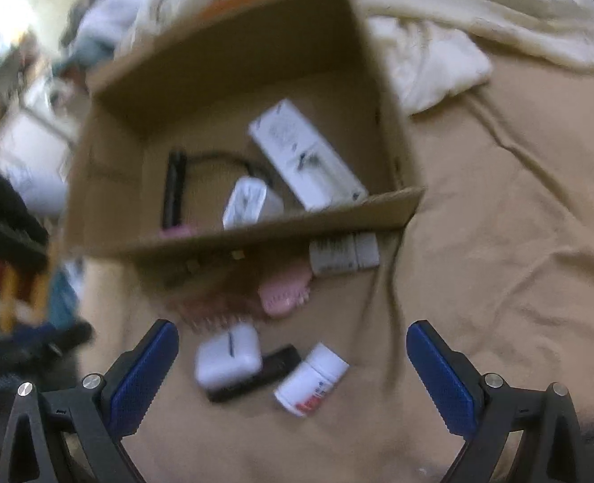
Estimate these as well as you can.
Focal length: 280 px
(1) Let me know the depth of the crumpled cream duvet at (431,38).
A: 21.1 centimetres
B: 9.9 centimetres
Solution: A
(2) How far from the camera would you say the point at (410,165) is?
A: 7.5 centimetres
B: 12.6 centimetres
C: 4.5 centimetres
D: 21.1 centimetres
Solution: B
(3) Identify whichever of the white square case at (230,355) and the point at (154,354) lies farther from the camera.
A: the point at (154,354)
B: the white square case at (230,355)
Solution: B
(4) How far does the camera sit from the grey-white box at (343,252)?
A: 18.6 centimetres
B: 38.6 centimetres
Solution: A
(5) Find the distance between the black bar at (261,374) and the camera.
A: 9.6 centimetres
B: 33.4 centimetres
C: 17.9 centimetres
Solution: C
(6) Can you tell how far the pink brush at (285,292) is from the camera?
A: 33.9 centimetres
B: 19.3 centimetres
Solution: B
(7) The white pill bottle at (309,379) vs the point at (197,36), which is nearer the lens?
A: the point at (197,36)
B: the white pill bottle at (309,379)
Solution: B
